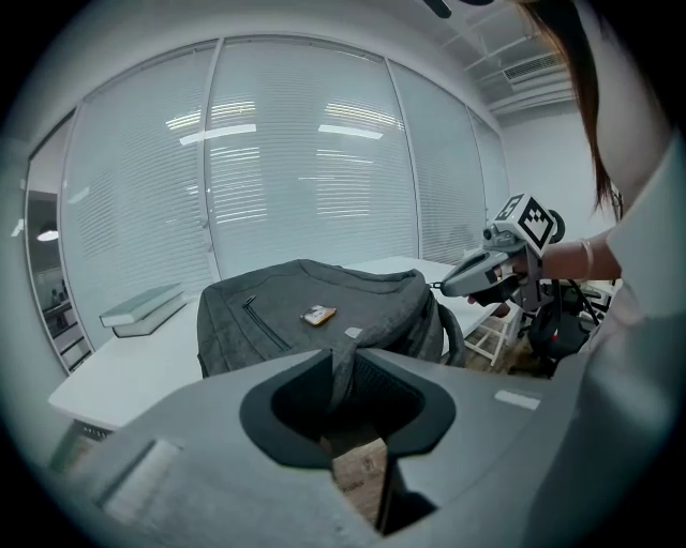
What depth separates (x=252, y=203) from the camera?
0.604m

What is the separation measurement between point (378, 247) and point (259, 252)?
1.986 feet

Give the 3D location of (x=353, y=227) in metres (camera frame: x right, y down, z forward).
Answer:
(0.062, -0.226, 0.799)

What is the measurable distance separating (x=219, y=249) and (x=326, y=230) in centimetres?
48.4

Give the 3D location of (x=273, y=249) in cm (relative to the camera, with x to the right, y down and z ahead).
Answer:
(-29.4, -9.7, 67.6)

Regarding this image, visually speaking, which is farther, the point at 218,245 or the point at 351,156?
the point at 351,156

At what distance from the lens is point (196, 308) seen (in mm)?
413

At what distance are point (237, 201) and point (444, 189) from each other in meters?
1.302

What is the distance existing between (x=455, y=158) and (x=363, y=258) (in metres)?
1.194

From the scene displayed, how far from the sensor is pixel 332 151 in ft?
2.238

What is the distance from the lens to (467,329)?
0.218 m

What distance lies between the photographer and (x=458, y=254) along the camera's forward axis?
1.176 meters

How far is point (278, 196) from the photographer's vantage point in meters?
0.639

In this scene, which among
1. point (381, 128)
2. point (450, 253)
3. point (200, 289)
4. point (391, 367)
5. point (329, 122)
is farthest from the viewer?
point (450, 253)

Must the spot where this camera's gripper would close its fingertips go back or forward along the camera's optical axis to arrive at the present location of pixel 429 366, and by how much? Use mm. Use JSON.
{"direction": "back", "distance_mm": 38}

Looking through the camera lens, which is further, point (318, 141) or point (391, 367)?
point (318, 141)

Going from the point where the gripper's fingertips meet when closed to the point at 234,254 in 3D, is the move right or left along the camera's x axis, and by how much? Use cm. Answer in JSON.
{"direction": "left", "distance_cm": 46.1}

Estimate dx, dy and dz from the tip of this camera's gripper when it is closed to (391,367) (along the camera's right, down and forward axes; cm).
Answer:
(1.9, -0.2, -3.3)

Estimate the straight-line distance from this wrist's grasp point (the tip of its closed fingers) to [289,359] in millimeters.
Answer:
44

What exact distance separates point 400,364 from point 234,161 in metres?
0.847

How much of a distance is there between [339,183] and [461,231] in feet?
3.619

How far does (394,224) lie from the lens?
0.888m

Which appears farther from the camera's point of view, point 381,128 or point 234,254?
point 381,128

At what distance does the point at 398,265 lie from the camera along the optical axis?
68.2cm

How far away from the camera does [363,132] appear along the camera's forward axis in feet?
2.342

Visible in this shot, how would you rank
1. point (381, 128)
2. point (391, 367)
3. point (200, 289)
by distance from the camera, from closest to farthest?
point (391, 367)
point (200, 289)
point (381, 128)

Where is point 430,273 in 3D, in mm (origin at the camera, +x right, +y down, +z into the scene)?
(315, 6, 527)
